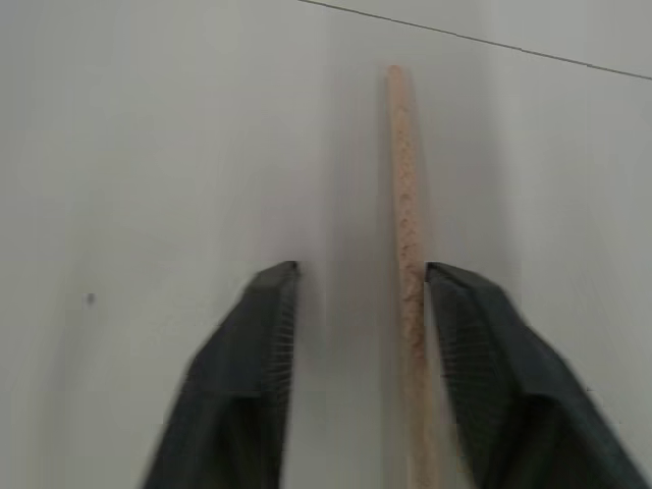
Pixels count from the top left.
Quick one: depth of the surface at (x=338, y=126)? Round it. -> 12 cm
Determine whether the surface at (x=410, y=404) is positioned at a distance of less than 5 cm from the camera. -> Nope
Please tell me the depth of the surface at (x=206, y=134) as seen from the camera. Round it. -> 11 cm
